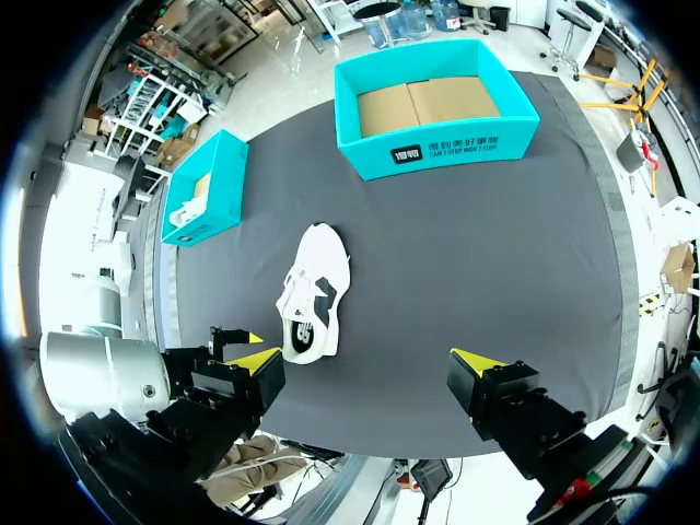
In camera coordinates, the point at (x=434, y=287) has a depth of 17 in.
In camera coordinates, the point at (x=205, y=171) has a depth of 27 in.
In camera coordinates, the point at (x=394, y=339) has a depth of 17 in.
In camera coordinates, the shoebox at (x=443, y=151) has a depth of 15 in.
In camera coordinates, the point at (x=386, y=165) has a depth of 17 in.
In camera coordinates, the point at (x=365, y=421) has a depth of 18 in.
